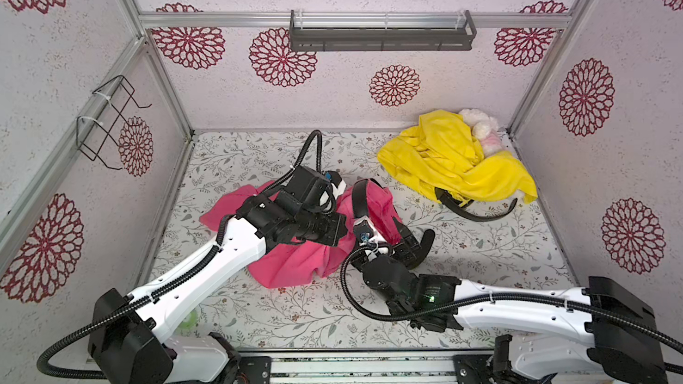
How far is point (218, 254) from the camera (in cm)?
47.3
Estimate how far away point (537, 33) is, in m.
1.00
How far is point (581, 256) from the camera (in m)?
0.95
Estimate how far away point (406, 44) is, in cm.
90.4
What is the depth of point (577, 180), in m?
0.97
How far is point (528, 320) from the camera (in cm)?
47.8
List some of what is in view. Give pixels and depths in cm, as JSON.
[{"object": "white pink plush toy", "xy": [483, 127], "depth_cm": 102.6}]
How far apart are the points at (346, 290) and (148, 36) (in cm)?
87.0
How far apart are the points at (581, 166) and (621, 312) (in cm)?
58.9
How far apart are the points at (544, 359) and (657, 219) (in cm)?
42.7
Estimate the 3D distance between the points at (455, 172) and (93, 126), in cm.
91.2
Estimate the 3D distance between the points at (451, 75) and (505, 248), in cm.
55.0
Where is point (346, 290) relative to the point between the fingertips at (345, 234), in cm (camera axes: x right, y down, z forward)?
-0.2, 7.4, -13.6
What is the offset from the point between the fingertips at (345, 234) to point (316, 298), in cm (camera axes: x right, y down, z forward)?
-6.9, 18.2, 10.2
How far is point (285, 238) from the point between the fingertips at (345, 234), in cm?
23.2
